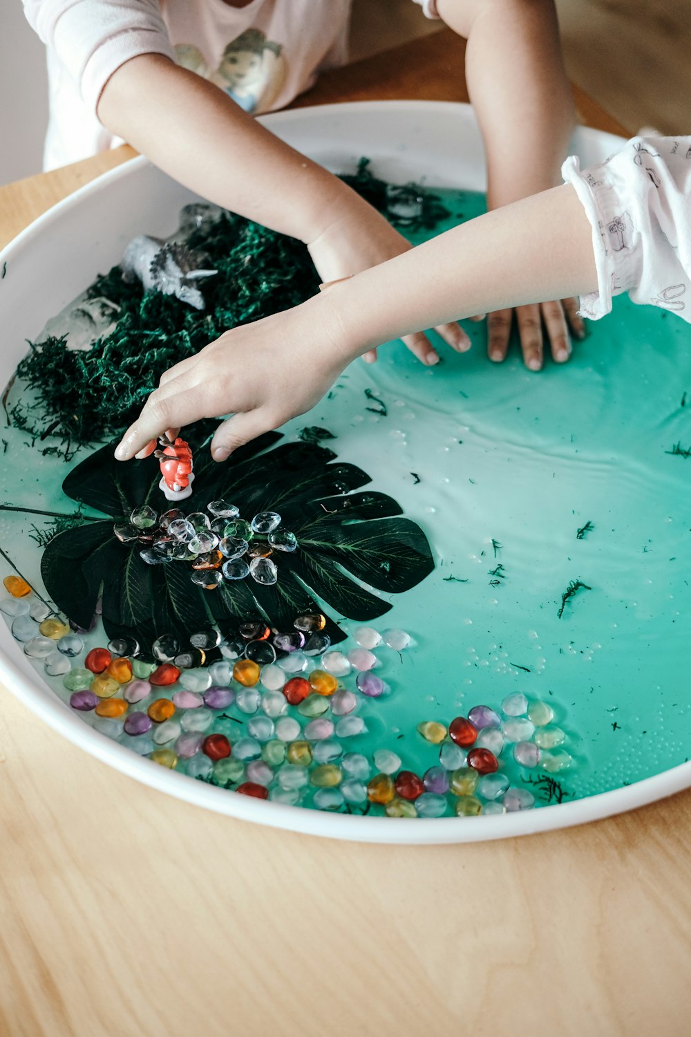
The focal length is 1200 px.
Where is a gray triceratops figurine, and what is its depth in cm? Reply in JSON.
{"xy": [166, 269], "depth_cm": 68.4}
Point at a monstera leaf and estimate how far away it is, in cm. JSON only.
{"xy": [250, 484], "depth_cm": 63.0}
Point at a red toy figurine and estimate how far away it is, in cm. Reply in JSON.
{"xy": [175, 468], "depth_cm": 61.3}
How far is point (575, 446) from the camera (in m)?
0.648
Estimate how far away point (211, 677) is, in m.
0.560
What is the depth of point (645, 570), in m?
0.601
